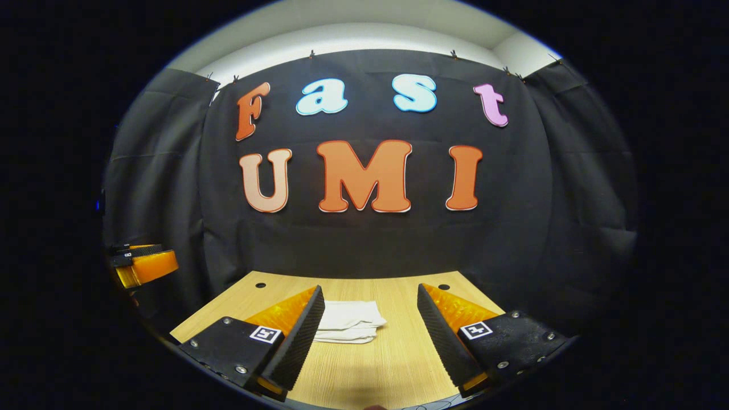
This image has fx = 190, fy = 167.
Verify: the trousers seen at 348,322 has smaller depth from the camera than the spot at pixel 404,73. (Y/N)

Y.

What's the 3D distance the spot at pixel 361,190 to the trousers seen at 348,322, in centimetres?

53.0 cm.

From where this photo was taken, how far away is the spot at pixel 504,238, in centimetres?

72.0 cm.

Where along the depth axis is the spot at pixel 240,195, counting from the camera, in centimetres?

70.3 cm.

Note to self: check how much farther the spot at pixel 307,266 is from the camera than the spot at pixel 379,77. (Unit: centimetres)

21.8 cm.

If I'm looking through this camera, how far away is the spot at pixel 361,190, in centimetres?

69.3 cm.

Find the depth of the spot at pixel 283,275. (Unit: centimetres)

81.6 cm.

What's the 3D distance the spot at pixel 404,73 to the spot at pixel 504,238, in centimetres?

100.8 cm.

